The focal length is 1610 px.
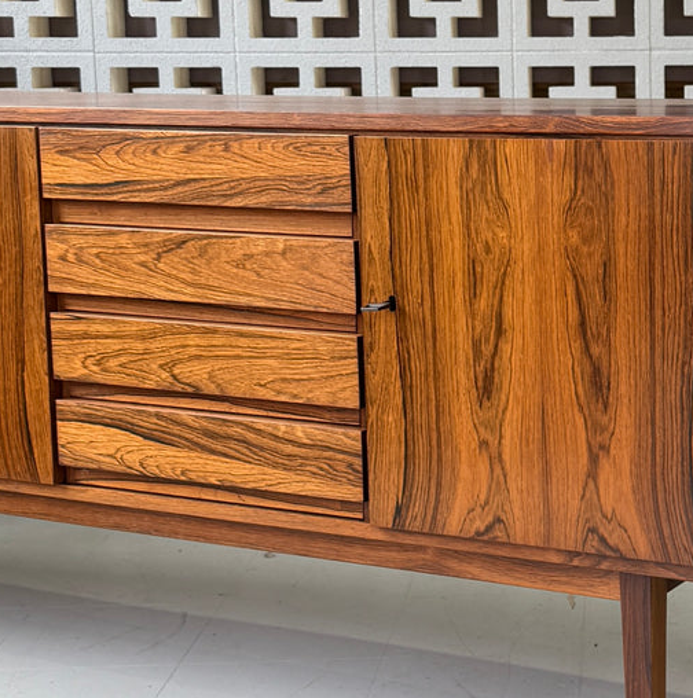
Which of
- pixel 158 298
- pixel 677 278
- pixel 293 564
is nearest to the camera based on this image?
pixel 677 278

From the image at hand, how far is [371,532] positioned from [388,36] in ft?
6.16

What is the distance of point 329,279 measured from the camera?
2.10m

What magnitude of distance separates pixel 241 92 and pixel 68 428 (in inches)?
67.1

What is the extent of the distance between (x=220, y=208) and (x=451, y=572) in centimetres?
57

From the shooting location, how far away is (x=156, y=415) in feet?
7.40

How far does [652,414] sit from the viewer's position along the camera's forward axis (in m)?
1.91

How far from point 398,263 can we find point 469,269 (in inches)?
3.9

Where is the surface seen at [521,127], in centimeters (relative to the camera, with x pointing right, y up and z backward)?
(21, 27, -193)

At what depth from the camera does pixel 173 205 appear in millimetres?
2188

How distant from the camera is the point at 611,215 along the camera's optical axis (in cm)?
190

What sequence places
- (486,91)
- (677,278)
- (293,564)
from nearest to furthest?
(677,278) < (293,564) < (486,91)

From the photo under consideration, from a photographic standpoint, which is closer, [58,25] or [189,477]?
[189,477]

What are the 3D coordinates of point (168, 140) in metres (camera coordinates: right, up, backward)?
(-0.24, 0.28, -2.17)

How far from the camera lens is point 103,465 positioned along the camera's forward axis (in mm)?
2315

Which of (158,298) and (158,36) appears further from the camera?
(158,36)

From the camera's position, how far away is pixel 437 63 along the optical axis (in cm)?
374

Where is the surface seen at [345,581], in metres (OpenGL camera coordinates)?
(0.00, -0.45, -3.08)

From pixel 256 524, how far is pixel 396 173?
21.1 inches

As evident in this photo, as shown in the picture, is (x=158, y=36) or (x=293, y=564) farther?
(x=158, y=36)

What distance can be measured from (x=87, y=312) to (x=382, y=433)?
488mm

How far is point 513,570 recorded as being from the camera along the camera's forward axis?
207 centimetres

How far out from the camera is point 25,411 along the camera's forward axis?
2357 mm
